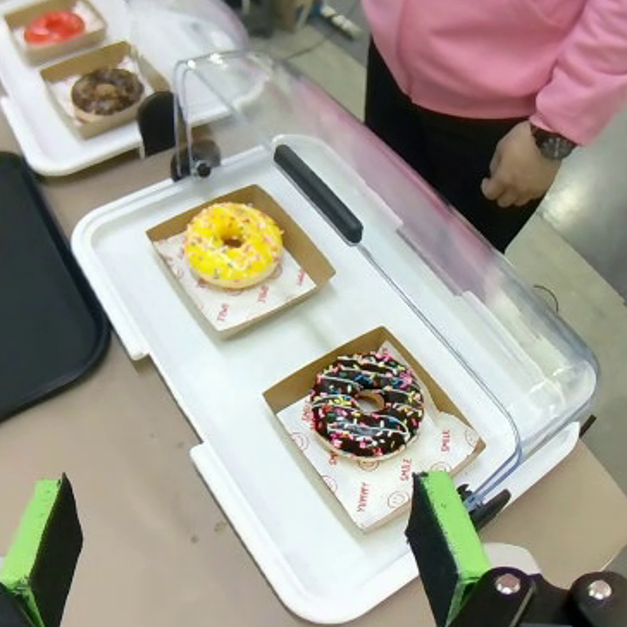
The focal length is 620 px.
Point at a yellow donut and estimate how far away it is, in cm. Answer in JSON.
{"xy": [235, 243], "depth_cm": 60.4}
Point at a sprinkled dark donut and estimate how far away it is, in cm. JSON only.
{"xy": [372, 378], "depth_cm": 50.2}
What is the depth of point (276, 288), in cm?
59.3
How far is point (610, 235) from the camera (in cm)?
194.3
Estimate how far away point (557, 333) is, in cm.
40.4
